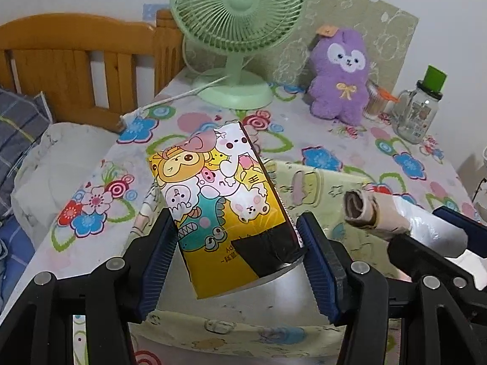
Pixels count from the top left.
Question: What gripper opening do I need for the soft cartoon tissue pack?
Answer: 1.7 inches

Question: Guess how far the soft cartoon tissue pack is from the lens.
Answer: 4.1 inches

